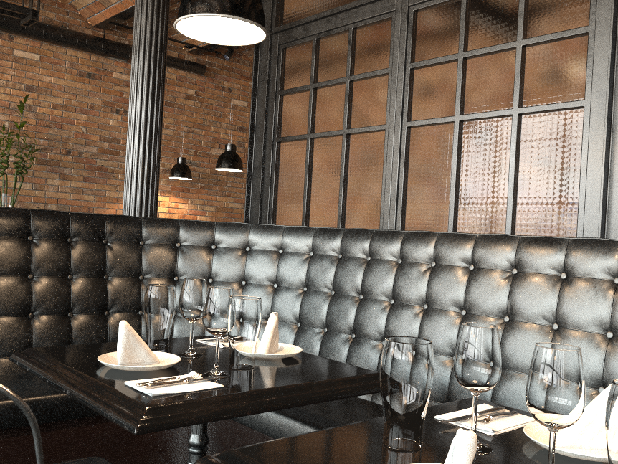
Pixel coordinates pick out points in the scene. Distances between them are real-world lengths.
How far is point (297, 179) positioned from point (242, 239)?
0.82 metres

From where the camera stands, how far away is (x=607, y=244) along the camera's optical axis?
2.06 m

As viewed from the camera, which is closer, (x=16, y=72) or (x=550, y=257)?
(x=550, y=257)

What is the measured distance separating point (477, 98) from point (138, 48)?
6.49 ft

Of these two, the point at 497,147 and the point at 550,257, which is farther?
the point at 497,147

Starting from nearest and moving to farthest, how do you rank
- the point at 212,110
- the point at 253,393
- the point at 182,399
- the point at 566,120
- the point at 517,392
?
the point at 182,399 < the point at 253,393 < the point at 517,392 < the point at 566,120 < the point at 212,110

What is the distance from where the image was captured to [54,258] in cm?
292

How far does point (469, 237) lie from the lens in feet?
8.08

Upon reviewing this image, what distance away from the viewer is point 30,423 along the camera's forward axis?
138cm

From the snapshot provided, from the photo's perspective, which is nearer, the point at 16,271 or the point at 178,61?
the point at 16,271

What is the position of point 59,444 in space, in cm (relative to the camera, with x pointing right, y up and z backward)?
(-96, -82, -244)

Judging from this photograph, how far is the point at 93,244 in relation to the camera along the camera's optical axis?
3.05m

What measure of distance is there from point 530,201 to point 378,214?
0.88 meters

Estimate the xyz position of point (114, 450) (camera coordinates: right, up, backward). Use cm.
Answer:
(-79, -89, -259)

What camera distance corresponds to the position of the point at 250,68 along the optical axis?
9.07m

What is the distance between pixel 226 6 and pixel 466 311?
4.53 ft

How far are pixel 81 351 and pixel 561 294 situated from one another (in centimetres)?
157

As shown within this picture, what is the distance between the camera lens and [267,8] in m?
4.25

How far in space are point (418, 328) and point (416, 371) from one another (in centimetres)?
135

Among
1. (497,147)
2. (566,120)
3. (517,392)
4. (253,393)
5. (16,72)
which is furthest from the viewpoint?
(16,72)

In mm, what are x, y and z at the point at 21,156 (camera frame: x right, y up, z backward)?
(-3115, 816, -6925)

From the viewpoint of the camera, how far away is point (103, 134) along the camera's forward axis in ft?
25.2

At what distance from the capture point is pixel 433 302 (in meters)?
2.50
